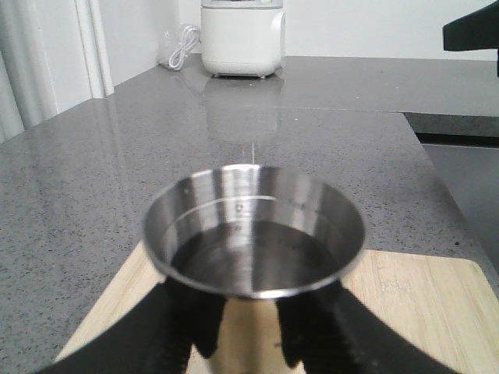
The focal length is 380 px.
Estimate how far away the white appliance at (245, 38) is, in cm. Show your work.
Real size ≈ 20.8 cm
Opposite edges: (201, 38), (284, 38)
Size in the image = 284 − 201 = 83 px
Distance = focal length × real size ÷ size in the image = 380 × 20.8 ÷ 83 = 95.2 cm
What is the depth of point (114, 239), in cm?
36.7
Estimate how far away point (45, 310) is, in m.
0.287
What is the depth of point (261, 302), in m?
0.069
